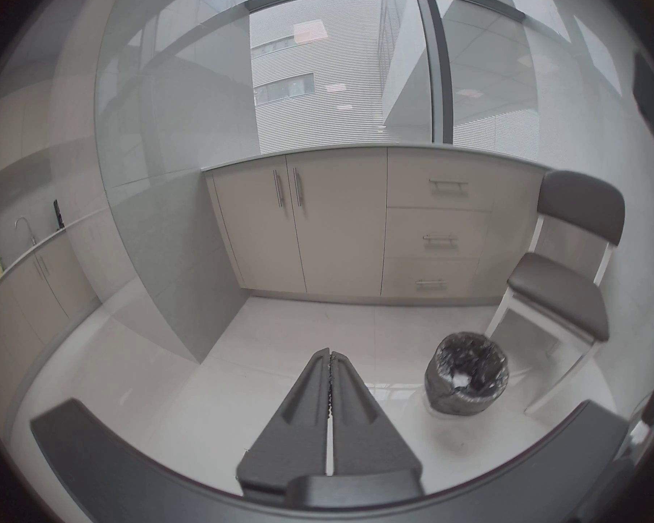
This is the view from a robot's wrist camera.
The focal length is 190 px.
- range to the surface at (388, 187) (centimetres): 63.6
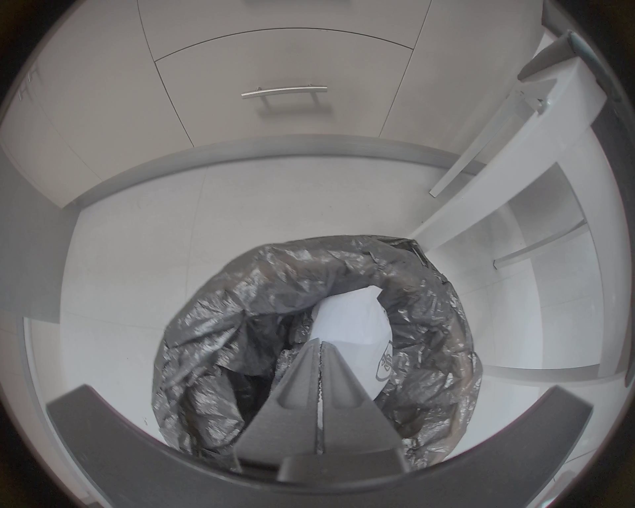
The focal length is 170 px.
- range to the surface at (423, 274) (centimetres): 11.2
